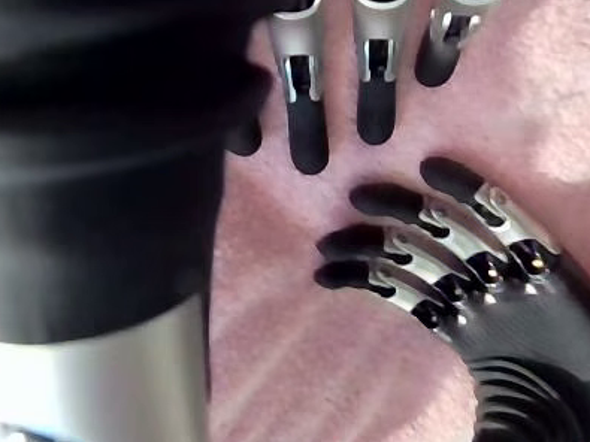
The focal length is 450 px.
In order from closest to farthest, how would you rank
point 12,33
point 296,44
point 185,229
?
point 12,33
point 185,229
point 296,44

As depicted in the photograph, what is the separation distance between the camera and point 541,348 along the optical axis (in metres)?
0.213

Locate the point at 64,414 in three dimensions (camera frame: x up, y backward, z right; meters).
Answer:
(-0.026, -0.065, -0.031)

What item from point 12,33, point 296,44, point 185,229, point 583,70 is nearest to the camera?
point 12,33

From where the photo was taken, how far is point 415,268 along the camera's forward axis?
218 millimetres

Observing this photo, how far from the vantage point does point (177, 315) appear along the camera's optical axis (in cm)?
6.7

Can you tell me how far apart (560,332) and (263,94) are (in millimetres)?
204

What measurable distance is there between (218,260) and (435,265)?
0.102 m

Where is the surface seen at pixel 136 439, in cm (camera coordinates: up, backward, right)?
(-3.0, -6.7, -2.2)

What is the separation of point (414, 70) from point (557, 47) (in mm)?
69

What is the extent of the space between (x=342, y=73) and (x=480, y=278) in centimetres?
12.0

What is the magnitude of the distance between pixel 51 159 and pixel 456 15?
121mm

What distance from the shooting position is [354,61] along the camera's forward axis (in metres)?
0.151

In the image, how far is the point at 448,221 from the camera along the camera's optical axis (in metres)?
0.205

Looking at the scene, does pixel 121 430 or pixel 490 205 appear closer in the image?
pixel 121 430

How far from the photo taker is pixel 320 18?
0.124m

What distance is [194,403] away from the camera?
7.4cm

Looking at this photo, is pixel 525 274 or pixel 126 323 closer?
pixel 126 323

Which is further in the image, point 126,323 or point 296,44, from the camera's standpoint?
point 296,44

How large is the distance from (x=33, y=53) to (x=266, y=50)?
9.6 centimetres

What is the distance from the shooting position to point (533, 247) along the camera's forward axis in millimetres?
200

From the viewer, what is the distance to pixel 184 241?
62 millimetres

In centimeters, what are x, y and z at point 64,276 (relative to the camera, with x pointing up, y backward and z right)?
(-0.6, -5.6, -2.7)
